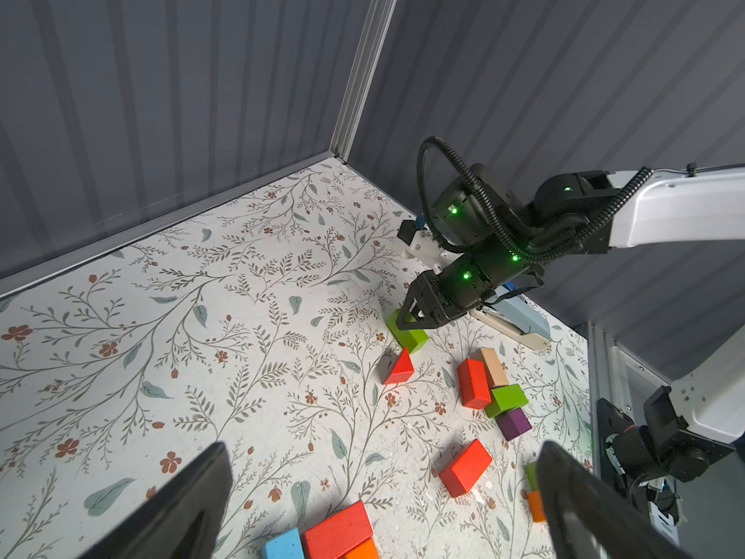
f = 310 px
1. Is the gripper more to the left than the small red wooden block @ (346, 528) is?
No.
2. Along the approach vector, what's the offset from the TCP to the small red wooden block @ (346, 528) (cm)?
9.5 centimetres.
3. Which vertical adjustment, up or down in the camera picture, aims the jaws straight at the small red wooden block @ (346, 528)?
Down.
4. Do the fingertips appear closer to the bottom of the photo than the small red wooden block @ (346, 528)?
No.
